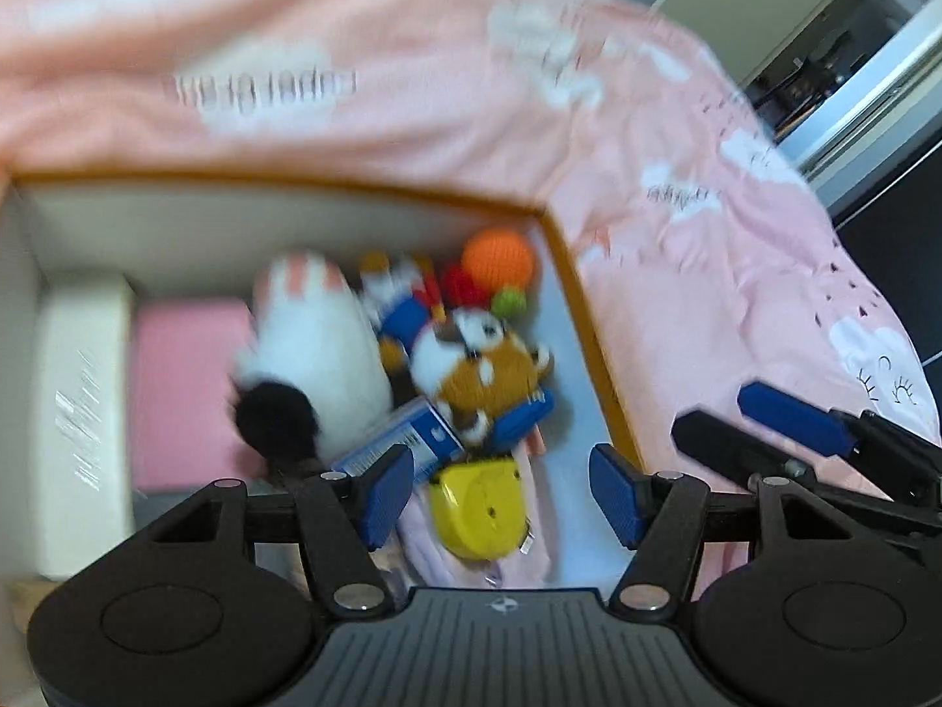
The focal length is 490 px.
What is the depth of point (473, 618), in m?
0.06
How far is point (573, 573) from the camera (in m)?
0.24
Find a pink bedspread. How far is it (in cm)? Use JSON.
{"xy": [268, 38], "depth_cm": 32.8}
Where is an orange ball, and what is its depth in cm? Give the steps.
Pixel: (499, 255)
Endpoints: (461, 265), (535, 256)
Apparent span = √((535 - 461)² + (265 - 256)²) = 75 px
Physical span ≈ 4.3 cm
Distance = focal length · physical span / apparent span = 490 · 4.3 / 75 = 28.1 cm
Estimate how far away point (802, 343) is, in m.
0.37
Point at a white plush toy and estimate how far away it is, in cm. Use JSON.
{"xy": [311, 381], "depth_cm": 19.6}
